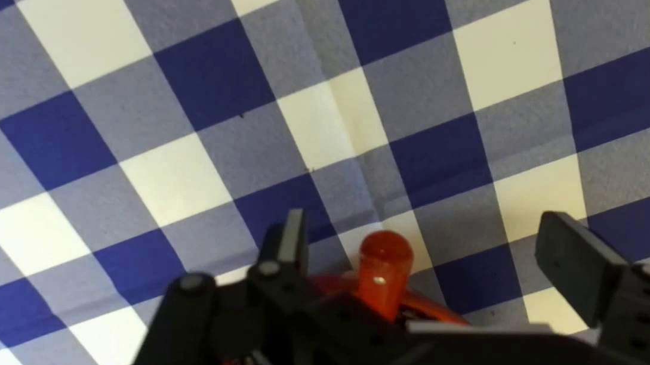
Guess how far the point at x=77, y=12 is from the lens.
199 mm.
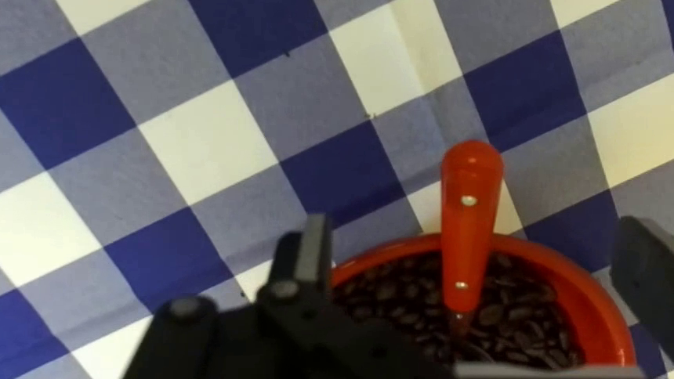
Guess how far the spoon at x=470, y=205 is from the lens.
210 mm.
